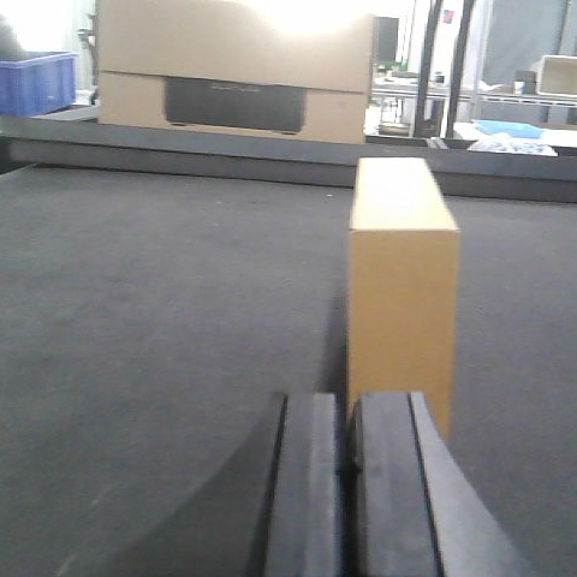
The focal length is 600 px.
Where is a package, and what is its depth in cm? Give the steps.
Location: (404, 295)
Endpoints: (347, 292), (456, 298)
Size in pixels = sqrt((456 - 347)^2 + (298 - 292)^2) = 109 px
True size: about 5.4 cm
Depth = focal length * true size / size in pixels = 600 * 5.4 / 109 = 29.7 cm
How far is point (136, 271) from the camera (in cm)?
62.2
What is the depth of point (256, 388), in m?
0.426
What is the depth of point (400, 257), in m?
0.286
